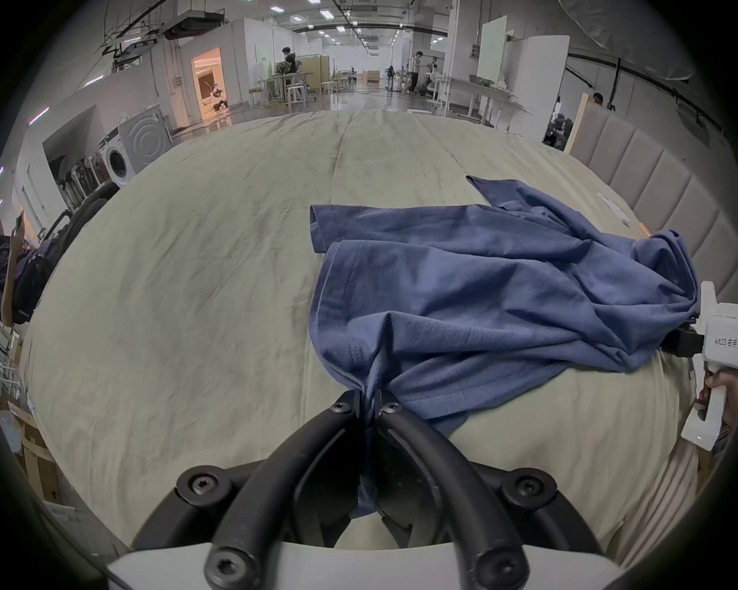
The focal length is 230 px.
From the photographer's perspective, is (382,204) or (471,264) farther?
(382,204)

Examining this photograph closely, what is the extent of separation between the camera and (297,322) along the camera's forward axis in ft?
0.524

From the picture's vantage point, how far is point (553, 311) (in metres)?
0.139

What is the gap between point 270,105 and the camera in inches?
142.47

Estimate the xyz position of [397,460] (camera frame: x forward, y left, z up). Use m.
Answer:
(0.068, -0.011, -0.060)

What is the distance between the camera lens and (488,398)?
0.122 metres

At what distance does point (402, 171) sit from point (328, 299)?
26.2 centimetres

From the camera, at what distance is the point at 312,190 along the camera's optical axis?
0.870ft

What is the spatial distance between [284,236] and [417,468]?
0.217 meters

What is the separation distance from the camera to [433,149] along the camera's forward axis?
38.9 centimetres

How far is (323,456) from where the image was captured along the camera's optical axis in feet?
0.202

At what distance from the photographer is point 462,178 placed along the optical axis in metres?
0.311

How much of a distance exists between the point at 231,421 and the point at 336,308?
0.345 feet

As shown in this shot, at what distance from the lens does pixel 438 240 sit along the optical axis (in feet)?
0.656

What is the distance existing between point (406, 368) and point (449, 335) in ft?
0.105

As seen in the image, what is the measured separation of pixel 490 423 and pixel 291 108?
5.106 m

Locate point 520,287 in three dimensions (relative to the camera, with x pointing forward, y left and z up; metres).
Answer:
(0.149, -0.115, 0.006)

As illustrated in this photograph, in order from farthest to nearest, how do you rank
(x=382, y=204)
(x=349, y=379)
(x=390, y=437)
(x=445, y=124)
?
(x=445, y=124)
(x=382, y=204)
(x=349, y=379)
(x=390, y=437)

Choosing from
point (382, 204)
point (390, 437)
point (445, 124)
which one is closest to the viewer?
point (390, 437)

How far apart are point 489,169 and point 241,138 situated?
64.6 centimetres

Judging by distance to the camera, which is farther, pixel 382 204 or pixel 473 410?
pixel 382 204

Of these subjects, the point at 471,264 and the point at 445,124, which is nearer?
the point at 471,264

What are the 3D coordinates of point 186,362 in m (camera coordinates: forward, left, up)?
(0.133, 0.141, -0.053)
